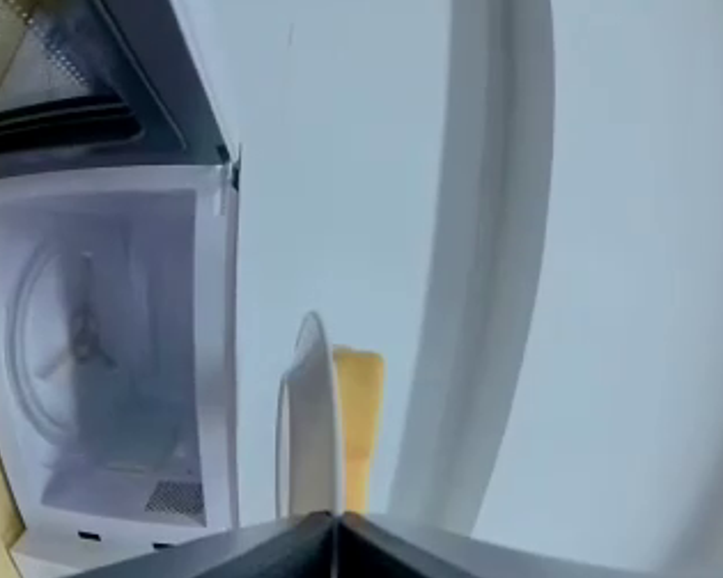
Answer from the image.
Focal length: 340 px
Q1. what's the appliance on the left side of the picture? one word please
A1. microwave

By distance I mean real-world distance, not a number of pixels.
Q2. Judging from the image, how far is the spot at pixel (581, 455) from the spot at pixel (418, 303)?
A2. 22.9 inches

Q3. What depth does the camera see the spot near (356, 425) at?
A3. 4.6 inches

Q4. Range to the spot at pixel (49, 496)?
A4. 8.7 inches

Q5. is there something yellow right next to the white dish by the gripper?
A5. yes, there is

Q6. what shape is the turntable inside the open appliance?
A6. round

